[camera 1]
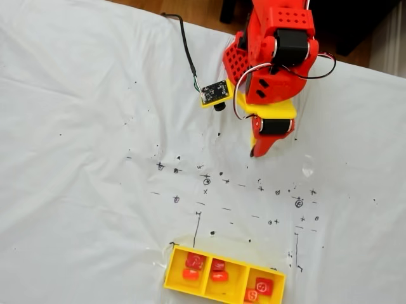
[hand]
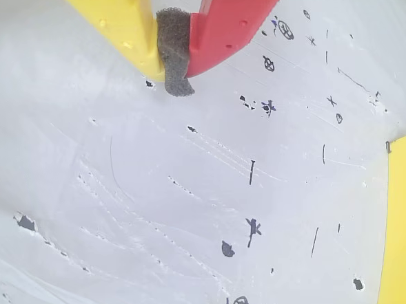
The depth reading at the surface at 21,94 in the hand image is 8.7 cm.
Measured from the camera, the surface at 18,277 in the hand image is 7.2 cm away.
